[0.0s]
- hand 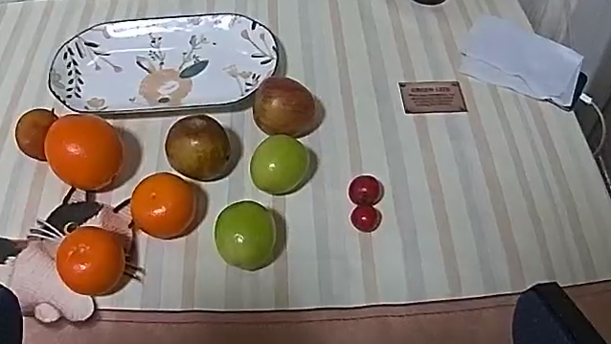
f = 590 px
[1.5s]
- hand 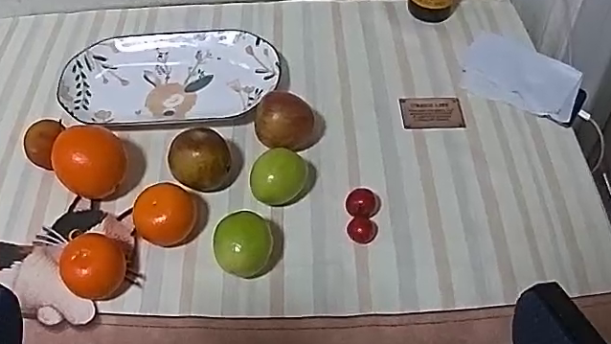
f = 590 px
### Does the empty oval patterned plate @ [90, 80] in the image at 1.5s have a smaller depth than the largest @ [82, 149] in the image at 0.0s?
no

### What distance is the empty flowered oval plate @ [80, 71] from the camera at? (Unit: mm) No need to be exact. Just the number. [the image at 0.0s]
697

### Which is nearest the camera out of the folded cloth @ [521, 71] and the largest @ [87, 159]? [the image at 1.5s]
largest

